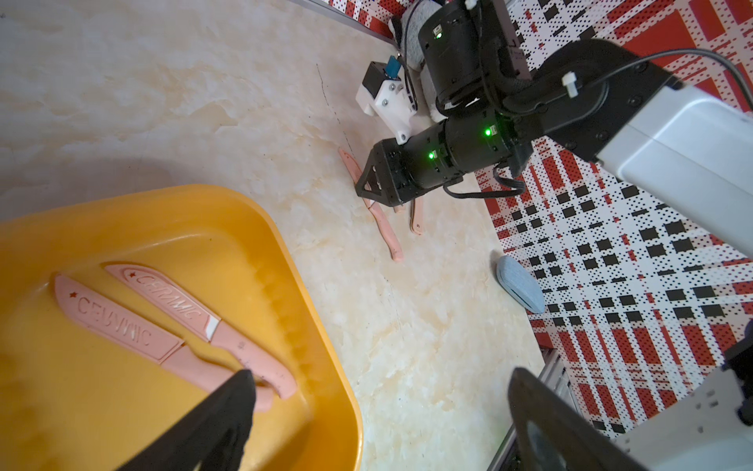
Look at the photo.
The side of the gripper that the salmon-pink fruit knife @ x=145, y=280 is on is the left.
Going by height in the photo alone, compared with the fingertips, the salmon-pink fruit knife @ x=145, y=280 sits higher.
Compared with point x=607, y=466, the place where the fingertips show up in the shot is higher.
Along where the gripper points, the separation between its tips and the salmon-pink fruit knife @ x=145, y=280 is 10 centimetres.
